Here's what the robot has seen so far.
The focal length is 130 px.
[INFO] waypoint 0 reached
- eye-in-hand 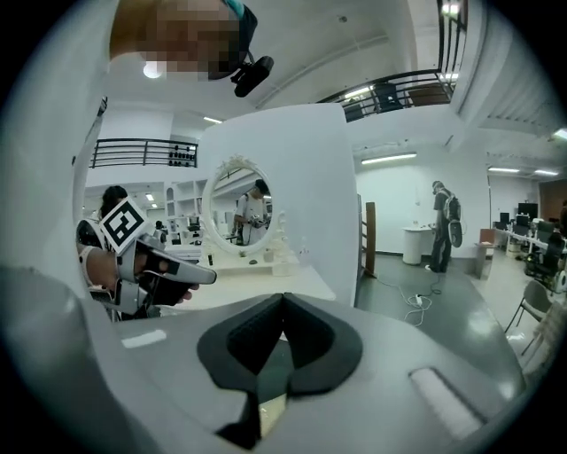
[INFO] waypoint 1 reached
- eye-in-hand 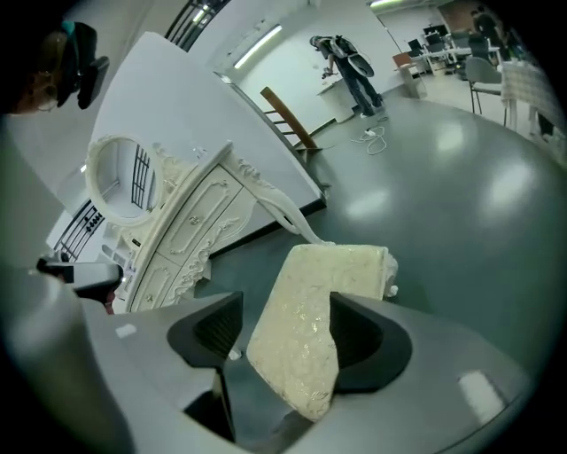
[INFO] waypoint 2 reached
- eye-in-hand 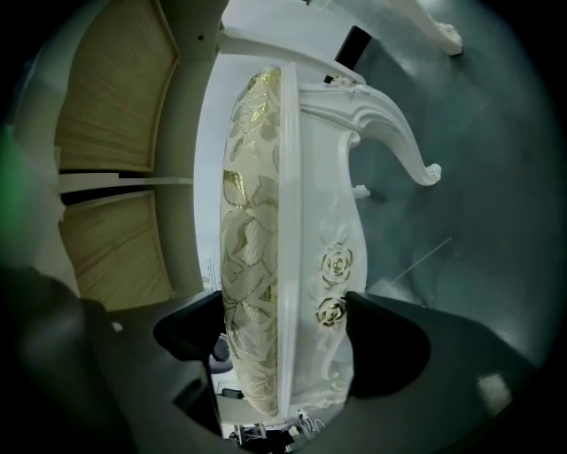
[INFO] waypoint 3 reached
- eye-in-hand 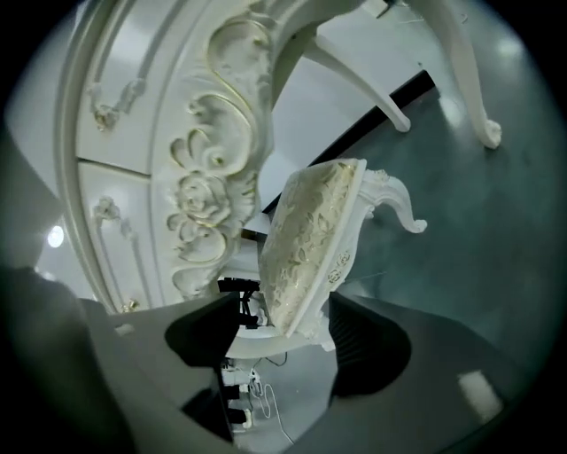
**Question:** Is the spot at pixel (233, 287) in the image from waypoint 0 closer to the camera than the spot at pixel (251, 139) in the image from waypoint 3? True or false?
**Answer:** False

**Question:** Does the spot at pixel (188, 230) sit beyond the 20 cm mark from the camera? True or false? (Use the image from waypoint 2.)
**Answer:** True

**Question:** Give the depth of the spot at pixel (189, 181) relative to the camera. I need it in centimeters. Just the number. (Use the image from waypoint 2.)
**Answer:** 28.7

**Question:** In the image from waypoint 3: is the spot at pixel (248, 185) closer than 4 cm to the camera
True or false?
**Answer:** False

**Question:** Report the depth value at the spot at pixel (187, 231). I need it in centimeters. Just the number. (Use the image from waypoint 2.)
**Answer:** 31.6

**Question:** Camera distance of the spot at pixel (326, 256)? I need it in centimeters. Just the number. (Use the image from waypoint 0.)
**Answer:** 94.1

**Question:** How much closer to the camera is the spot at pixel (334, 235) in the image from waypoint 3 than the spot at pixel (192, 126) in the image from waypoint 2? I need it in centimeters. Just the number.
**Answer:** 6.9

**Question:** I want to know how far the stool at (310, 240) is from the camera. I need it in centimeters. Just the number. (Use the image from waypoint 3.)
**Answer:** 20.3

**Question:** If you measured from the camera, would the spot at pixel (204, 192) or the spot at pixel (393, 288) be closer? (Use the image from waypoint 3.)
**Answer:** spot at pixel (204, 192)

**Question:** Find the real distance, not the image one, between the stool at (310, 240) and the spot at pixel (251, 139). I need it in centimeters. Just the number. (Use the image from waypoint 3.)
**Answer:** 16.1

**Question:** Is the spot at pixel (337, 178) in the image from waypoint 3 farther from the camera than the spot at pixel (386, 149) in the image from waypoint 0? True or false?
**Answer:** False

